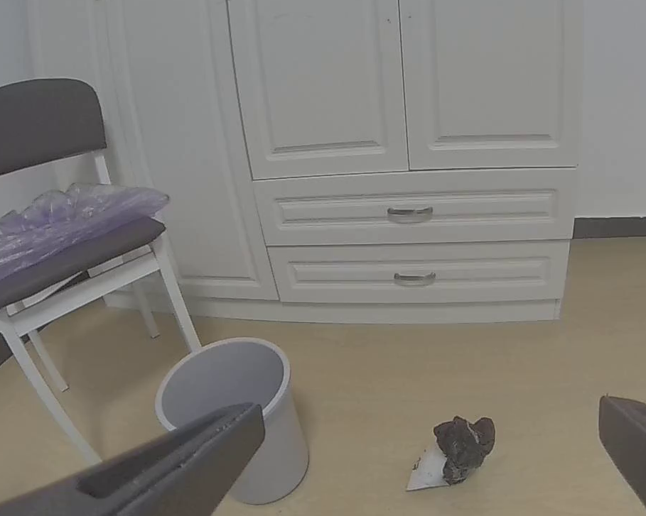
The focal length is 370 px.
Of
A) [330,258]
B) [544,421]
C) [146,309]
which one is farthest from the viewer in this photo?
[146,309]

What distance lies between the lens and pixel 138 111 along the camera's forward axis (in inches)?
37.63

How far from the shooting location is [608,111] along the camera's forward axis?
1016mm

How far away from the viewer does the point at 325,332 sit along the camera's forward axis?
3.508 feet

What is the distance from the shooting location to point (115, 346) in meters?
1.161

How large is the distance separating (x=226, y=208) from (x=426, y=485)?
807 mm

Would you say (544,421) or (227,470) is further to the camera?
(544,421)

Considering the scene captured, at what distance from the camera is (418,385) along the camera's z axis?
815 millimetres

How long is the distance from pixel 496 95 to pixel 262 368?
72.8cm

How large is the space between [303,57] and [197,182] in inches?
17.41

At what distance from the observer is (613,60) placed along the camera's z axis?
36.45 inches

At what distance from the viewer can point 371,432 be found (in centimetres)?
72.8

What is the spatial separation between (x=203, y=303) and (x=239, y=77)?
70.3 centimetres

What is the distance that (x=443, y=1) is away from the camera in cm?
61.8

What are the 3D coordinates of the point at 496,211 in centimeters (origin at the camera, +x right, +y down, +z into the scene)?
(39.9, -10.5, 78.2)

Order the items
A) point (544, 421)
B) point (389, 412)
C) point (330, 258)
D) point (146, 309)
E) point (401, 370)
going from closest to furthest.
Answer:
point (544, 421)
point (389, 412)
point (401, 370)
point (330, 258)
point (146, 309)

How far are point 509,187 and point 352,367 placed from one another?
0.581 metres

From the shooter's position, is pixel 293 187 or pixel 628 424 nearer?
pixel 628 424

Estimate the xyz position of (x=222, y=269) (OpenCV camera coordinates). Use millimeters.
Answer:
(-300, 35, 1115)

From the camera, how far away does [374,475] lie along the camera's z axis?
2.096 feet

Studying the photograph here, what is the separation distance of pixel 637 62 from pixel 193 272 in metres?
1.703

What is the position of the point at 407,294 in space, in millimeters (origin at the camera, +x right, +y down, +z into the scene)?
(223, 99, 967)

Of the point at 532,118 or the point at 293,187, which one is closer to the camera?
the point at 532,118
